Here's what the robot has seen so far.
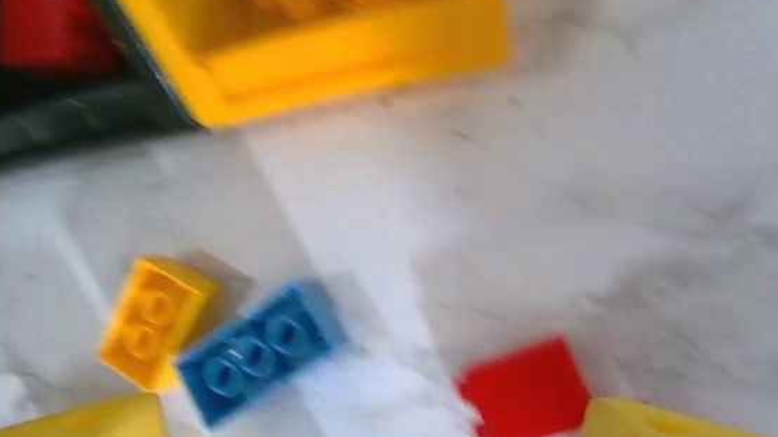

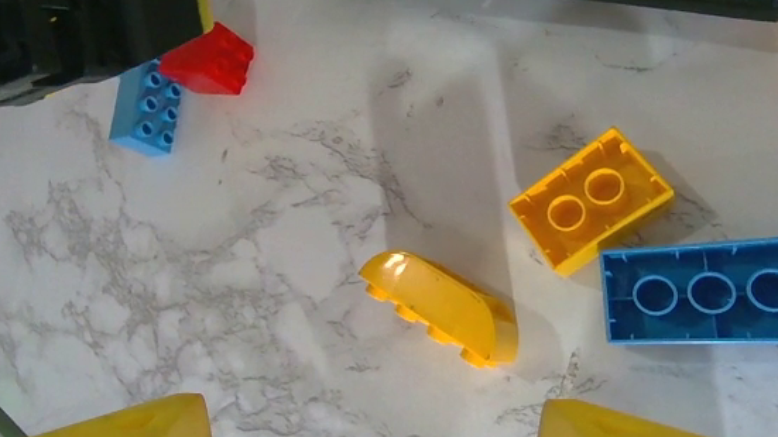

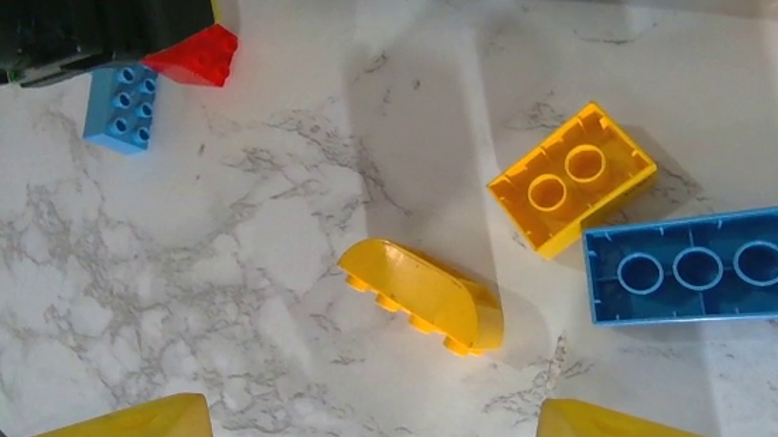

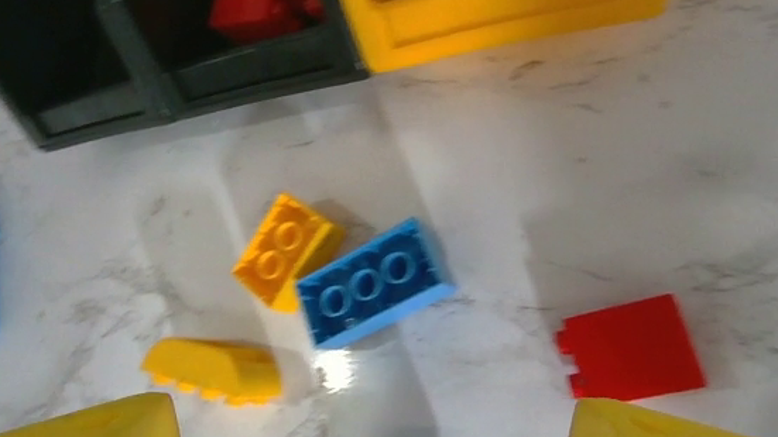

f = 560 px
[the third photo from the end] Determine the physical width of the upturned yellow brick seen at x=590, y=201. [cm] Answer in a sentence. The width across the upturned yellow brick seen at x=590, y=201 works out to 3.4cm.
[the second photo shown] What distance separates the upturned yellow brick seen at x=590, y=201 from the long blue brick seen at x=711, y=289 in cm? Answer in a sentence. The actual distance between the upturned yellow brick seen at x=590, y=201 and the long blue brick seen at x=711, y=289 is close to 4.7cm.
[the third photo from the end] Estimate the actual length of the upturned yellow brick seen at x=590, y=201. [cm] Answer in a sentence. At full length, the upturned yellow brick seen at x=590, y=201 measures close to 4.7cm.
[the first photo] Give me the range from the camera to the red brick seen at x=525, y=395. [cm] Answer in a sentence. Relative to the camera, the red brick seen at x=525, y=395 sits at a depth of 19.3cm.
